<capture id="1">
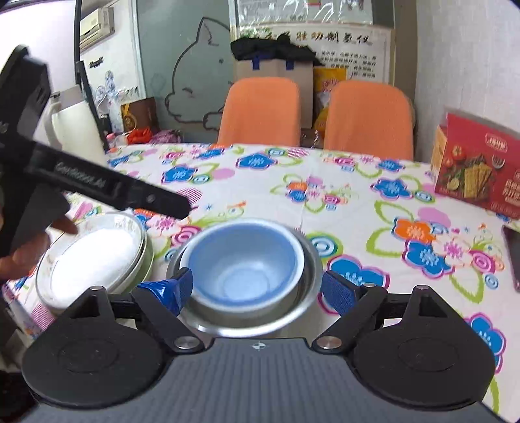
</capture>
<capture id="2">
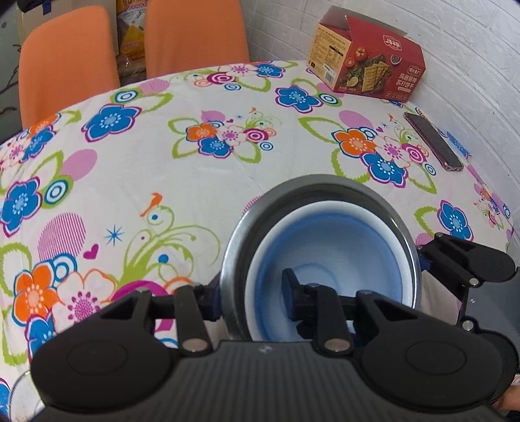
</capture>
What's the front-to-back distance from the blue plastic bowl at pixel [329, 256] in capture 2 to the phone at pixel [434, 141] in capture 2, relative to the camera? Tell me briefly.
Around 21.7 centimeters deeper.
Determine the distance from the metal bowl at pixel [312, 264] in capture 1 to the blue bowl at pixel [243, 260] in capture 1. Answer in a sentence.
That's roughly 8.6 centimeters.
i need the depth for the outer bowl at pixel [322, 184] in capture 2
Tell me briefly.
Depth: 14.9 centimeters.
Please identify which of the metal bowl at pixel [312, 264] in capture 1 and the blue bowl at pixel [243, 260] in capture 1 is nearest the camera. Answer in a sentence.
That's the metal bowl.
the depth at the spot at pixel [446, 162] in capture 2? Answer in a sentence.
It's 35.1 centimeters away.
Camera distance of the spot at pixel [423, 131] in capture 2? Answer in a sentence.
It's about 39.7 centimeters away.
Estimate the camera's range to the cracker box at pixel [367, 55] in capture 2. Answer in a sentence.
Its depth is about 34.6 centimeters.
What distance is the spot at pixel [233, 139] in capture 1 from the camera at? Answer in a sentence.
It's 105.9 centimeters away.
